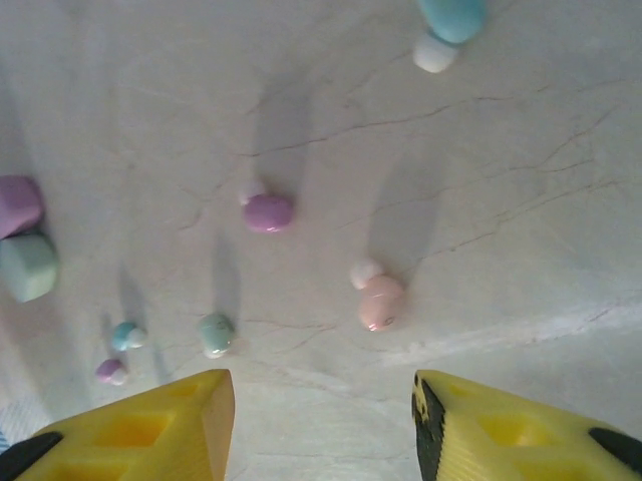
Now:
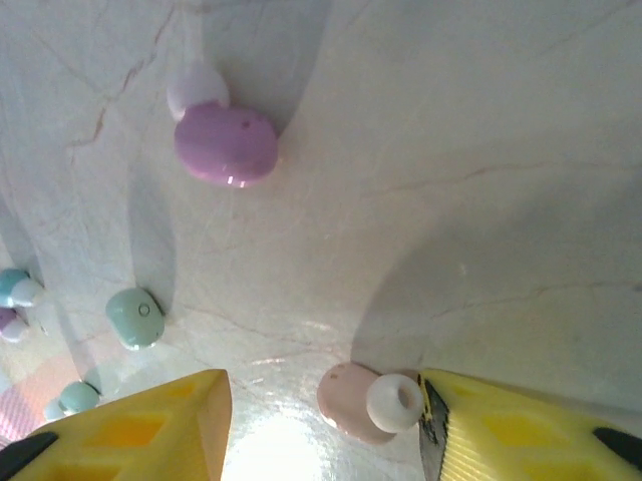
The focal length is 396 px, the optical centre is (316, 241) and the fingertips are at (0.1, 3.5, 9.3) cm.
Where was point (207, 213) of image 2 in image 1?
[257, 255]
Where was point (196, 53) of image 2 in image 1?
[251, 174]
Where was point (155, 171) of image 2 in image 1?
[229, 236]
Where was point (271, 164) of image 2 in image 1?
[288, 219]
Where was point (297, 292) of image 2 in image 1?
[311, 292]
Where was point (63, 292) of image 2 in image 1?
[161, 333]
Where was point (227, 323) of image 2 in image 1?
[272, 325]
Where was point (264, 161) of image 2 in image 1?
[285, 218]
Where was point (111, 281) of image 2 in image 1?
[197, 315]
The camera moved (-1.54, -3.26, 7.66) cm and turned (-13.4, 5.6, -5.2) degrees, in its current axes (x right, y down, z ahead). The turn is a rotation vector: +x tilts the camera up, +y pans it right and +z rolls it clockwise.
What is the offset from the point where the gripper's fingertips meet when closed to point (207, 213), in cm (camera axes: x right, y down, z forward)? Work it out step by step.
In image 1: (257, 255)
Lens distortion: small
Without the rotation = (257, 255) rotated by (13.4, -5.6, 5.2) degrees = (218, 153)
Disparity in y = 153 - 213 = -60 px
Pixels from centre = 153 - 241 = -88 px
Depth = (focal length * move down - pixels from centre * move ahead) / disparity = (396 * (-3.26) - (-88) * 7.66) / (-60) = (-1290.96 - (-674.08)) / (-60) = -616.88 / (-60) = 10.3 cm
Right of the camera = (x - centre x) * depth / focal length = (207 - 316) * 10.3 / 396 = -2.8 cm
Down from the camera = (y - centre y) * depth / focal length = (213 - 241) * 10.3 / 396 = -0.7 cm
From the fingertips = (right, down, depth) - fingertips = (-2.8, -0.7, 10.3) - (0.1, 3.5, 9.3) = (-2.9, -4.2, 1.0) cm
Between the fingers? no
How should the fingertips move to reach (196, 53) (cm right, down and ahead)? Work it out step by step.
In image 1: (251, 174)
Lens distortion: small, but the parallax is too slight for a reliable depth
Depth by eye ≈ 8.2 cm
Right of the camera = (x - centre x) * depth / focal length = (196 - 316) * 8.2 / 396 = -2.5 cm
Down from the camera = (y - centre y) * depth / focal length = (53 - 241) * 8.2 / 396 = -3.9 cm
From the fingertips = (right, down, depth) - fingertips = (-2.5, -3.9, 8.2) - (0.1, 3.5, 9.3) = (-2.6, -7.4, -1.1) cm
Between the fingers? no
